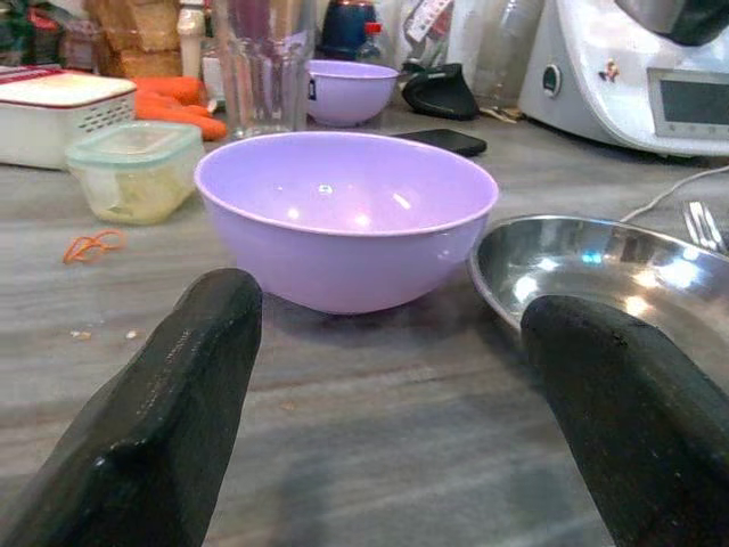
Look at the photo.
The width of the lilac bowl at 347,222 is 11.4 centimeters.
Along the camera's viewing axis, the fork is 33.7 centimeters out.
